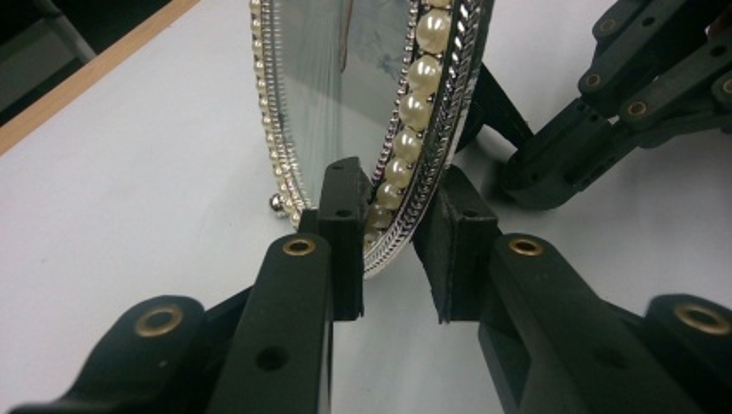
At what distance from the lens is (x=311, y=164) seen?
0.547 feet

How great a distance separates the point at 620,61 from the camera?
0.428ft

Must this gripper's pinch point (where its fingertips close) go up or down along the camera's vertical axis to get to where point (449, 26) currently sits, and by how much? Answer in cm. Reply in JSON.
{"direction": "up", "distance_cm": 3.2}

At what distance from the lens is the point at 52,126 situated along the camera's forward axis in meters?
0.297

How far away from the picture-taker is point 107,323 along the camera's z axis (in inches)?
6.82

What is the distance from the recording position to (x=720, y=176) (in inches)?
6.34

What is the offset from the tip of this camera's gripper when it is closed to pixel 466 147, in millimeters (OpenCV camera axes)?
(49, -27, 91)

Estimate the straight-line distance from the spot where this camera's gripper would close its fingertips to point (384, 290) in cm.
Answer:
6.5

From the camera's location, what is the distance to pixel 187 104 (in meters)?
0.280

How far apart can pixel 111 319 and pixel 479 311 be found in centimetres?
17.2

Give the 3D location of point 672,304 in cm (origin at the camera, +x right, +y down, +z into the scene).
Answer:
(5.1, 1.6, 6.2)

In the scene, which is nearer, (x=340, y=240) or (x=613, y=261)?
(x=340, y=240)

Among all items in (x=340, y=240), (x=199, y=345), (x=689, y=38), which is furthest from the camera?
(x=689, y=38)

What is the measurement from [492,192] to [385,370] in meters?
0.095

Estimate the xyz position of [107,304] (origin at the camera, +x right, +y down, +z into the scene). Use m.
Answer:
(-0.125, 0.047, 0.180)

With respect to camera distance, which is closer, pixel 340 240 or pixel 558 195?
pixel 340 240

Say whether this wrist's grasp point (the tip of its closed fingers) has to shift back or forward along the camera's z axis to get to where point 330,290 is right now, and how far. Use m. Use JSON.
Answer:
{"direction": "back", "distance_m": 0.036}

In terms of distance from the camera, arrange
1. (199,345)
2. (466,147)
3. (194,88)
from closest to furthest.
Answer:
(199,345)
(466,147)
(194,88)

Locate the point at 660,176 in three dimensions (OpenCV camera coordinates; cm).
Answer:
(13.2, -1.4, 16.7)

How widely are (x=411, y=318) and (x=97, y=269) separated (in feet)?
0.543

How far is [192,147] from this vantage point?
0.246 metres

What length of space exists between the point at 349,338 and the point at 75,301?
14.3 centimetres

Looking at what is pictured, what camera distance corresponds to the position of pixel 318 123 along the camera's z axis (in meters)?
0.155

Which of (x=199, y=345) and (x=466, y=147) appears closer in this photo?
(x=199, y=345)

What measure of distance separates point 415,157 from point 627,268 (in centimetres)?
11.1

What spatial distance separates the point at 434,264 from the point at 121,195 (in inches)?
8.47

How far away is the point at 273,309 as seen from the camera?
0.061m
